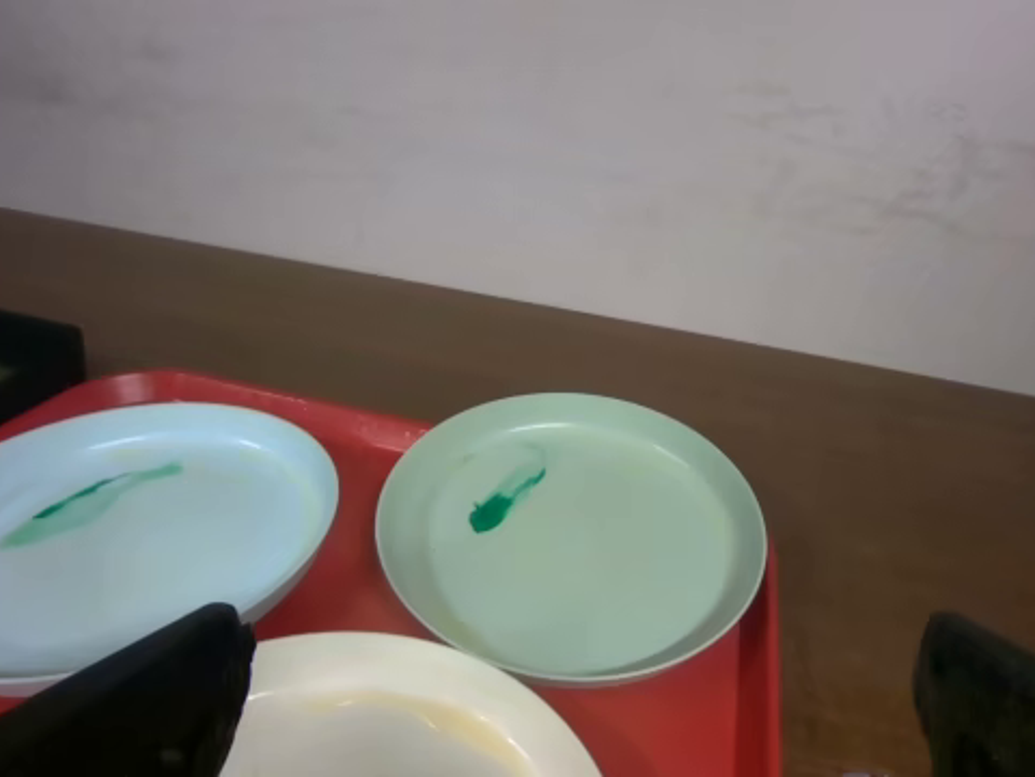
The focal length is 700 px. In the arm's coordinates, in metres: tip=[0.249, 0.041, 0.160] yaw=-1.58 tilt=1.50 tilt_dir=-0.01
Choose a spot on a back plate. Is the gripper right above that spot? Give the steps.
Back plate: pixel (572, 529)
Going straight down, the gripper lands: below the picture
Gap right in the picture ≈ 0.011 m
Gap up in the picture ≈ 0.213 m
Picture right, in the arm's axes = (cos(yaw), sin(yaw)) = (cos(-1.58), sin(-1.58)) = (-0.009, -1.000)
Picture up, in the arm's axes = (-sin(yaw), cos(yaw)) = (1.000, -0.009)
Move = gap right × picture right + gap up × picture up = 0.011 × (-0.009, -1.000) + 0.213 × (1.000, -0.009) = (0.213, -0.013) m
Goal = tip + move = (0.249, 0.041) + (0.213, -0.013) = (0.462, 0.028) m
Distance to move = √(0.213² + (-0.013)²) = 0.213 m
Lined up (within 0.02 m)? 0.213 ≥ 0.02, so no
